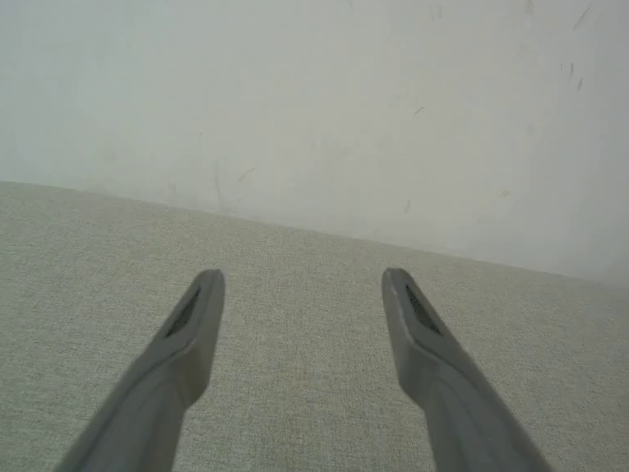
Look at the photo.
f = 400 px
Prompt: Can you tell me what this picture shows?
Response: Two dark gripper fingers reach over a plain greyish-beige textured surface, with a pale, scuffed wall-like surface behind it.

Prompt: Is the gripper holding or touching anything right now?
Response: It isn't holding anything

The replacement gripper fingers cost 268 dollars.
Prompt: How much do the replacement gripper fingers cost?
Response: The replacement gripper fingers cost 268 dollars.

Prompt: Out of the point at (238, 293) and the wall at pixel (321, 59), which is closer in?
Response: the point at (238, 293)

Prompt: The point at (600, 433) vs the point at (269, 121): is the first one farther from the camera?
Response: no

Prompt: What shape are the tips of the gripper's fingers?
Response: Narrow and rounded

